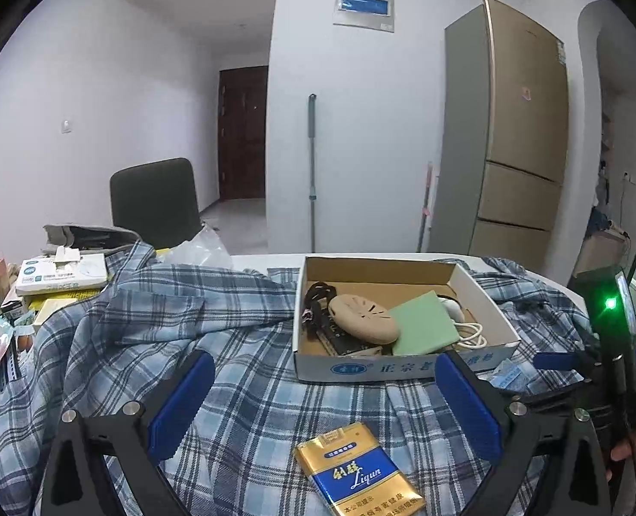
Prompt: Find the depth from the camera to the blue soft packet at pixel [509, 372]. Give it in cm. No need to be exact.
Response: Depth: 19 cm.

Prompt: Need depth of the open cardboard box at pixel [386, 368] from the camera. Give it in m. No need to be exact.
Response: Estimated at 0.21 m.

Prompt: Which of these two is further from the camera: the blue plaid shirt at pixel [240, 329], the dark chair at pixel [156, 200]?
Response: Probably the dark chair.

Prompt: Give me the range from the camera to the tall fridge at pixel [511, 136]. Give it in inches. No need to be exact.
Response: That's 31 in.

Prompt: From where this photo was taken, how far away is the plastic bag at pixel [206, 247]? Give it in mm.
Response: Depth: 382 mm.

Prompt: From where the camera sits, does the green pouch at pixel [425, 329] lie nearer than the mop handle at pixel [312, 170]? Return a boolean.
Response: True

